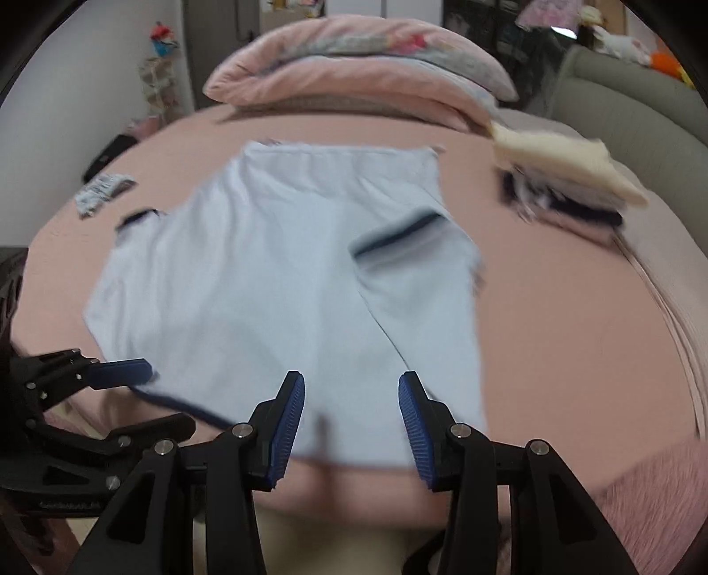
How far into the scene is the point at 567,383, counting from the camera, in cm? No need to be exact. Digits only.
17
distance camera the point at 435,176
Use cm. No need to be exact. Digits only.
36
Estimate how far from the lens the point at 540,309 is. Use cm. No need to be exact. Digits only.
22
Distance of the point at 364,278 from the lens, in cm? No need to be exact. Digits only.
21
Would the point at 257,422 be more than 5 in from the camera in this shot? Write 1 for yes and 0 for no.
0
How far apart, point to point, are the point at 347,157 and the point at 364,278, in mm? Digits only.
305
